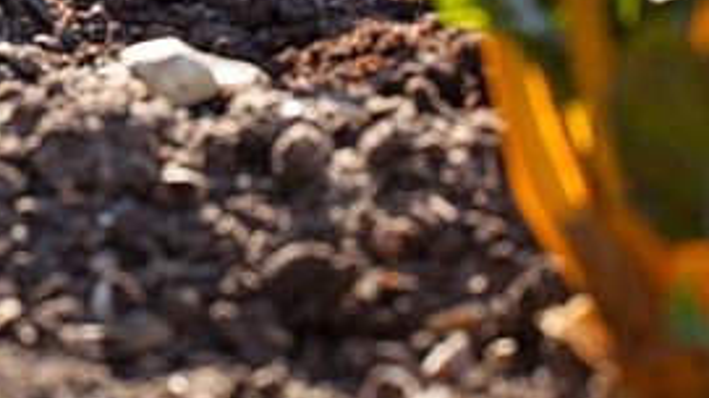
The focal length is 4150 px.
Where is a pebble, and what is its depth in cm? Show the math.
Location: (187, 72)
Edge pixels: (121, 58), (262, 82)
Apparent span = √((262 - 121)² + (82 - 58)²) = 143 px
Actual span ≈ 3.2 cm
Depth = focal length × actual span / apparent span = 4150 × 3.2 / 143 = 92.9 cm
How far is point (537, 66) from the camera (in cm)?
81.1
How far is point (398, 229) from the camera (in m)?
0.87
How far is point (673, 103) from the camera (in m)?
0.78
